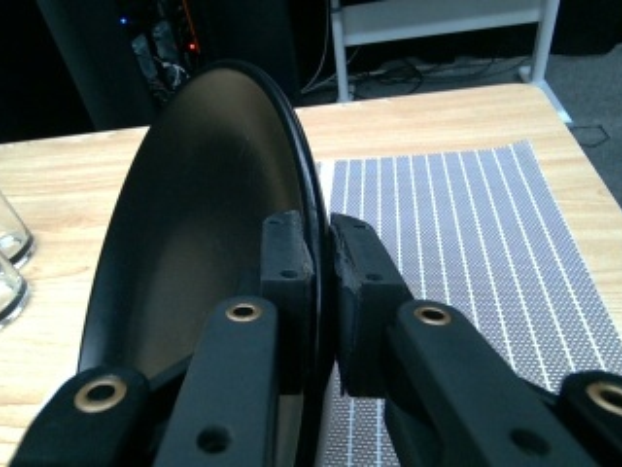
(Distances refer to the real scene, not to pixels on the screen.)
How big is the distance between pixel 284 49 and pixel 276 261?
1.634m

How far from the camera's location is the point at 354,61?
203.3cm

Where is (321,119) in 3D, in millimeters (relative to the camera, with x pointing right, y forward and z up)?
(10, 436, 117)

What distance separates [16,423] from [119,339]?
0.084 metres

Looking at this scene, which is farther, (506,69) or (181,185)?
(506,69)

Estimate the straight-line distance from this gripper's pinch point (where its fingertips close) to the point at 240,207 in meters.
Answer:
0.071

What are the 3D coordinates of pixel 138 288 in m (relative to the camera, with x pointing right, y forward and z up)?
(-0.093, 0.221, -0.030)

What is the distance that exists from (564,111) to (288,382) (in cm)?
172.4

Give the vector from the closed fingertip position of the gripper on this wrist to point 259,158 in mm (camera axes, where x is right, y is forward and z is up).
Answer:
(-21, 53, 36)

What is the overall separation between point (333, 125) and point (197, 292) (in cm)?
27.9

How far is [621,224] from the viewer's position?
27.2 centimetres

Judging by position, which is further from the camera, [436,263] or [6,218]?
[6,218]

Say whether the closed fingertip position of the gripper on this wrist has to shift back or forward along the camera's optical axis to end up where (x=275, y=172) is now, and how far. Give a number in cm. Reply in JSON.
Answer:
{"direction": "forward", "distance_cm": 4.4}

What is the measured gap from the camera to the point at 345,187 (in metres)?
0.343

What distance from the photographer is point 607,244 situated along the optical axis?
0.860 ft

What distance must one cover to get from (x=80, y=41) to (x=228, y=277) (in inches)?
58.60

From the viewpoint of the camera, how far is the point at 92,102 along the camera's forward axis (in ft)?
4.607

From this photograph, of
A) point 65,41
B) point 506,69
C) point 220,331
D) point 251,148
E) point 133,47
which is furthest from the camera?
point 506,69

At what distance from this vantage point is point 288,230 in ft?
0.316

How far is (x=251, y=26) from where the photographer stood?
163.0 centimetres

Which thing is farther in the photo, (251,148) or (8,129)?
(8,129)

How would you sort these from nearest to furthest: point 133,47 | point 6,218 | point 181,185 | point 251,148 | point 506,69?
point 251,148
point 181,185
point 6,218
point 133,47
point 506,69

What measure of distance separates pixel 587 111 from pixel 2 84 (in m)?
1.969

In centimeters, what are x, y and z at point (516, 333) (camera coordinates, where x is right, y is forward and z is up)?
(10.6, 22.7, -5.2)

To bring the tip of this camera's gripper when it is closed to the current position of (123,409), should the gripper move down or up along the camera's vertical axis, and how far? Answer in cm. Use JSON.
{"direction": "down", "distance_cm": 1.7}

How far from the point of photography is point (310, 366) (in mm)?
82

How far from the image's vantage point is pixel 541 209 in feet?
0.958
